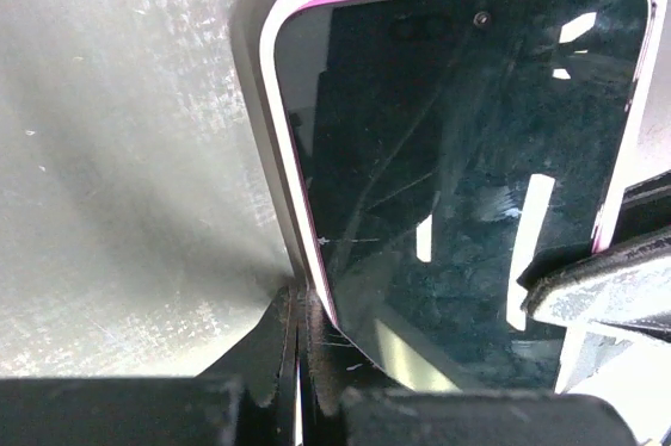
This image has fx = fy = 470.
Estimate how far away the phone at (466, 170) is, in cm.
12.4
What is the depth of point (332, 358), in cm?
8.8
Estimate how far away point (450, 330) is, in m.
0.161
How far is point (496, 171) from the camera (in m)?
0.124
